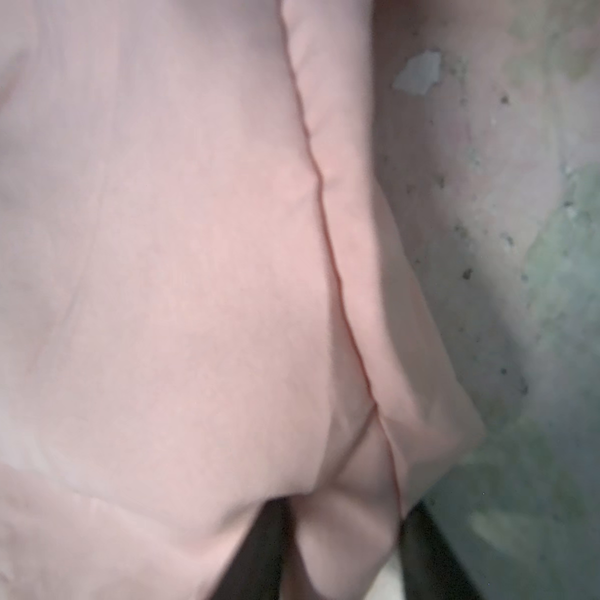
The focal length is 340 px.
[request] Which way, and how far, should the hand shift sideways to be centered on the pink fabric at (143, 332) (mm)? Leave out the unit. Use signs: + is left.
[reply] +49
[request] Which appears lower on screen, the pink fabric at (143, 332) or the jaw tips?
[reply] the jaw tips
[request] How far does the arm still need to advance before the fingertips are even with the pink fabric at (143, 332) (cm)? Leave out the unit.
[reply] 1.6
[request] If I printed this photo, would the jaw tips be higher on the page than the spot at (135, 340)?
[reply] no
